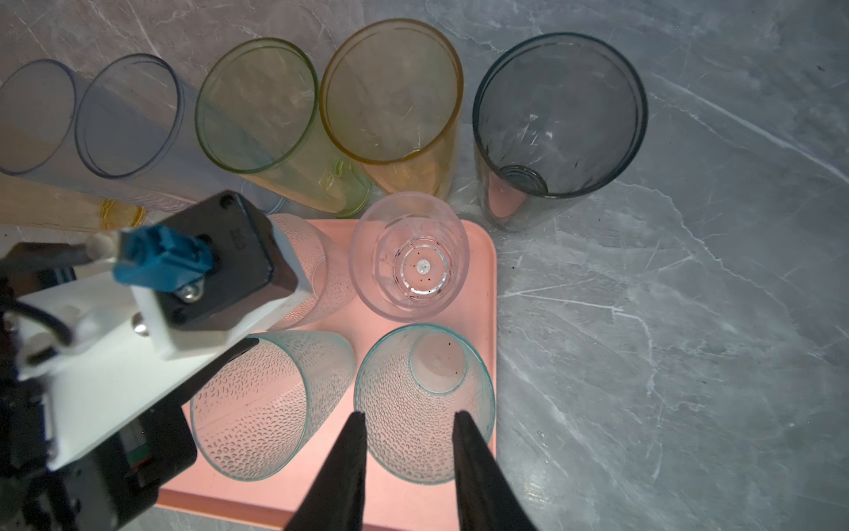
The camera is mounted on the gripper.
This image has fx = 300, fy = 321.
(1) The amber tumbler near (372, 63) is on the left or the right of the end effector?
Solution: left
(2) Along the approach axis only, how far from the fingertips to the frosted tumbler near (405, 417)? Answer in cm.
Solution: around 5.1 cm
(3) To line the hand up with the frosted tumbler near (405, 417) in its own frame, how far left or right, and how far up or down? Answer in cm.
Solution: left by 0.7 cm, down by 6.2 cm
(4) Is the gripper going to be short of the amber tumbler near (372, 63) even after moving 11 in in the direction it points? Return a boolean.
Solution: false
